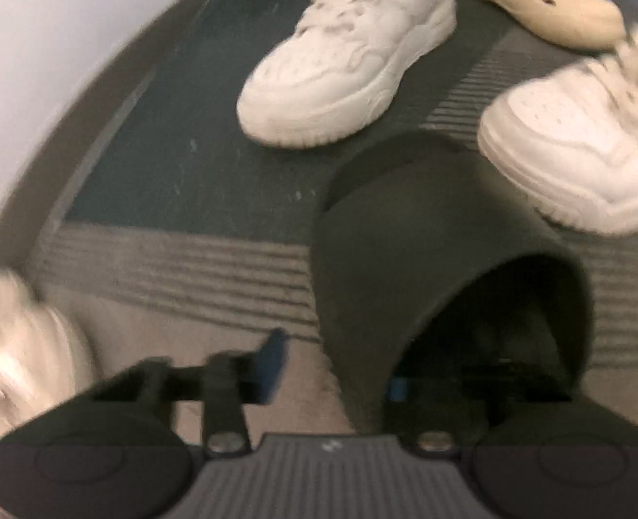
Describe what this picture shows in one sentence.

A black gripper reaches toward a dark slip-on shoe on a ridged mat, with several white and cream shoes around it.

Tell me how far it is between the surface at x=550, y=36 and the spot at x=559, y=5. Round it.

0.04 m

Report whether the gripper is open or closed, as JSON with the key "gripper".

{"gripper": "open"}

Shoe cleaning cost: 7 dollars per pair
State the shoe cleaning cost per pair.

Shoe cleaning costs 7 dollars per pair.

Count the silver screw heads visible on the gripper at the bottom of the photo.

Two screw heads.

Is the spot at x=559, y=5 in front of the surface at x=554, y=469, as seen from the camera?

Nope

